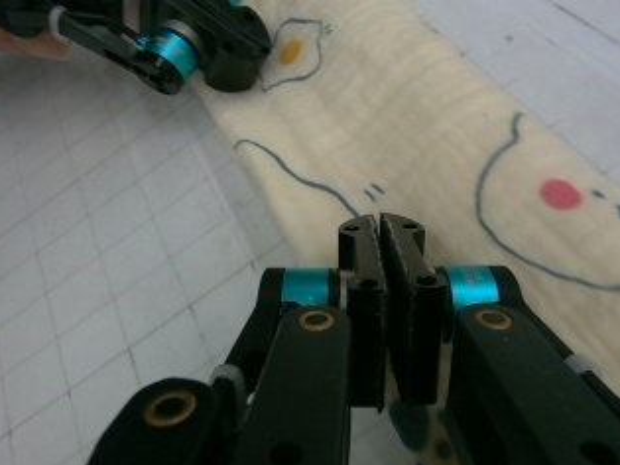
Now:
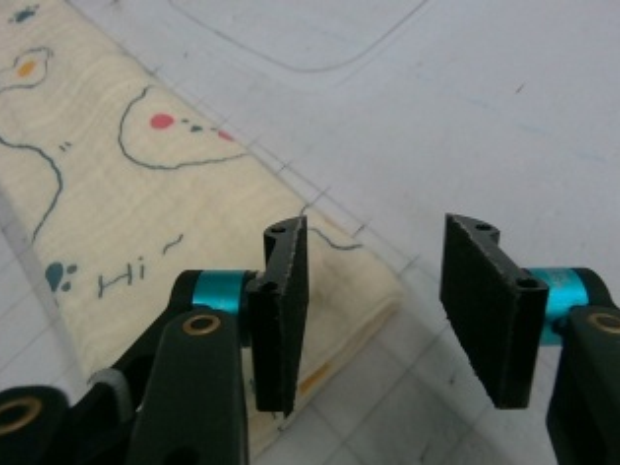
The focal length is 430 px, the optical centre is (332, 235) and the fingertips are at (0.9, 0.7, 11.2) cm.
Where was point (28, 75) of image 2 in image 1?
[294, 62]
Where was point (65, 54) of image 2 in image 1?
[351, 31]
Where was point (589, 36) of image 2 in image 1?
out of view
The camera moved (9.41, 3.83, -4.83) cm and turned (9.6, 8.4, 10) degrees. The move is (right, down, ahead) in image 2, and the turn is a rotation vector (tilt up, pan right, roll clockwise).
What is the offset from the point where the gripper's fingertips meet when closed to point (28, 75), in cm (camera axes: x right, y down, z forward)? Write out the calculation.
Match in image 1: (294, 62)
Lens distortion: small
Corrected for the turn = (294, 62) rotated by (-9.6, -8.4, -10) degrees = (210, 152)
Parallax in x = 210 - 28 = 182 px
Pixels from centre = 210 - 332 = -122 px
Depth = (focal length * move right - pixels from centre * move ahead) / parallax = (430 * 9.41 - (-122) * (-4.83)) / 182 = (4046.3 - 589.26) / 182 = 3457.04 / 182 = 19.0 cm
Right of the camera: about -13.6 cm
Down from the camera: about -7.2 cm
From the fingertips = (right, down, depth) - fingertips = (-13.6, -7.2, 19.0) - (0.9, 0.7, 11.2) = (-14.5, -7.9, 7.8) cm
Between the fingers? no
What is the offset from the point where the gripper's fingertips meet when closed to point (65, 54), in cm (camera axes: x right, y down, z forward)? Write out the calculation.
Match in image 1: (351, 31)
Lens distortion: small
Corrected for the turn = (351, 31) rotated by (-9.6, -8.4, -10) degrees = (261, 117)
Parallax in x = 261 - 65 = 196 px
Pixels from centre = 261 - 332 = -71 px
Depth = (focal length * move right - pixels from centre * move ahead) / parallax = (430 * 9.41 - (-71) * (-4.83)) / 196 = (4046.3 - 342.93) / 196 = 3703.37 / 196 = 18.9 cm
Right of the camera: about -11.8 cm
Down from the camera: about -8.1 cm
From the fingertips = (right, down, depth) - fingertips = (-11.8, -8.1, 18.9) - (0.9, 0.7, 11.2) = (-12.7, -8.8, 7.7) cm
Between the fingers? no
